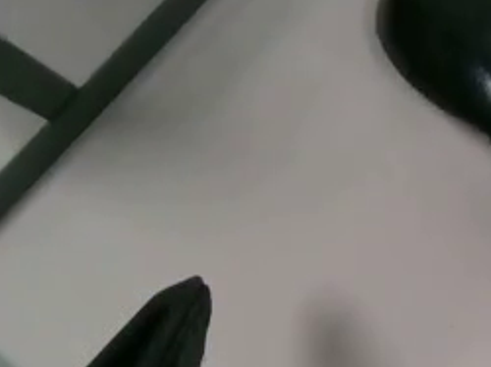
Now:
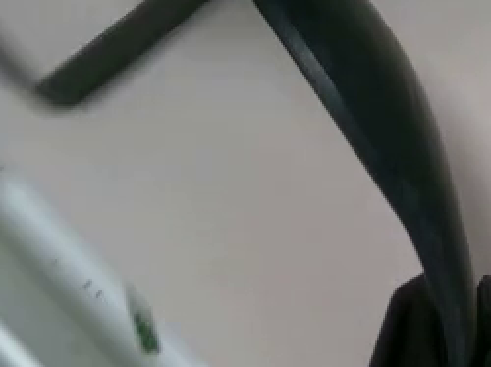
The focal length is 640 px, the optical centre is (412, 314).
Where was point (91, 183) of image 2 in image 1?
[0, 304]
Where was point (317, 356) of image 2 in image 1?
out of view
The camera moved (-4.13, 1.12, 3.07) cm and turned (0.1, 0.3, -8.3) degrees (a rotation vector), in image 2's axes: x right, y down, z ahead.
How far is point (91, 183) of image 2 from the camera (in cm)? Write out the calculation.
Same point in image 1: (0, 304)
Lens distortion: small
Corrected for the turn = (0, 304) rotated by (-0.1, -0.3, 8.3) degrees = (1, 245)
Shift in x = 1 − 91 = -90 px
Pixels from centre = 1 − 412 = -411 px
Depth = (focal length × move right − pixels from centre × move ahead) / shift = (640 × (-4.13) − (-411) × 3.07) / (-90) = (-2643.2 − (-1261.77)) / (-90) = -1381.43 / (-90) = 15.3 cm
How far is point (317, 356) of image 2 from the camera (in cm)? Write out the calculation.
Same point in image 1: out of view, so can't triangulate
Depth by eye ≈ 14.6 cm
